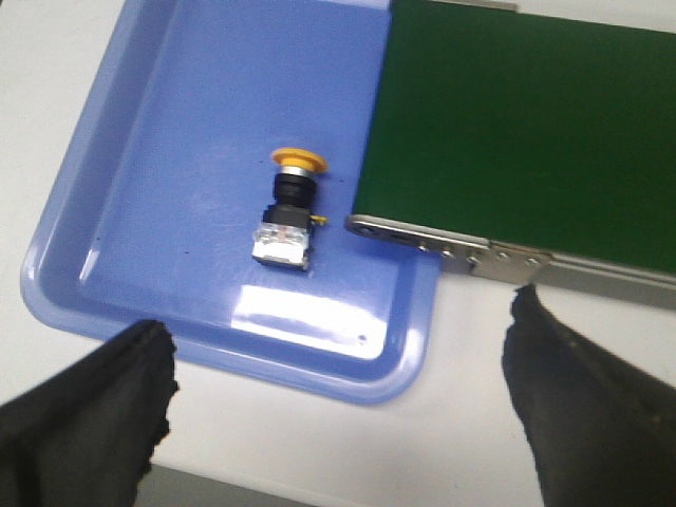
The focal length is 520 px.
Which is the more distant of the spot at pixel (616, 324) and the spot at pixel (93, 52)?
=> the spot at pixel (93, 52)
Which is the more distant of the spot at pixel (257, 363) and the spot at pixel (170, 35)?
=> the spot at pixel (170, 35)
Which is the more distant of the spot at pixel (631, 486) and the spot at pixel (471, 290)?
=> the spot at pixel (471, 290)
